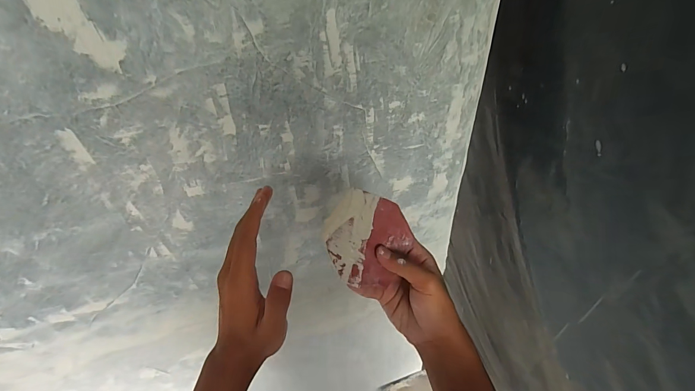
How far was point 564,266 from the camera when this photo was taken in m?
0.567

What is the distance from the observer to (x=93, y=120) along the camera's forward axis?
369 millimetres

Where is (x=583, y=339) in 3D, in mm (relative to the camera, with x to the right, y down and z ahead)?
(407, 248, 575)

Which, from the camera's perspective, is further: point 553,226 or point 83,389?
point 83,389

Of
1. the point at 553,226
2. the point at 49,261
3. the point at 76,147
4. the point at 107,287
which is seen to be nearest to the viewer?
the point at 76,147

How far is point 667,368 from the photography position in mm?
425

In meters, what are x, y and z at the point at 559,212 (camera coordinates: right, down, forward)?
(0.340, 0.027, 0.534)

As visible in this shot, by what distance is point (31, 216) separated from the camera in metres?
0.405

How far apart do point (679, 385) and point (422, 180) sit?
419 mm

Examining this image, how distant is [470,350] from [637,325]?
0.963 feet

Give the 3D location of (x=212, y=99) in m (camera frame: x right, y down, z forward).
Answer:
(-0.161, -0.114, 0.396)

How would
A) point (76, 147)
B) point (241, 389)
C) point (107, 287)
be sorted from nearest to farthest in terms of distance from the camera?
1. point (241, 389)
2. point (76, 147)
3. point (107, 287)

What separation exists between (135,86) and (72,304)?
14.27 inches

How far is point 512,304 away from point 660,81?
59.6 centimetres

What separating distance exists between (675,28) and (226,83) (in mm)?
456

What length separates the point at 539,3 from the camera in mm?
436

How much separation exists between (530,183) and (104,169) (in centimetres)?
62.8

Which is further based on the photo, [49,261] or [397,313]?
[49,261]

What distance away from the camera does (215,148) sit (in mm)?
432

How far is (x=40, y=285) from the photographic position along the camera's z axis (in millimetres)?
464

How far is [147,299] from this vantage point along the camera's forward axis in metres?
0.535

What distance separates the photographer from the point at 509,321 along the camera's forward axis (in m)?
0.852

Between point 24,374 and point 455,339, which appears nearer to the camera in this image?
point 455,339
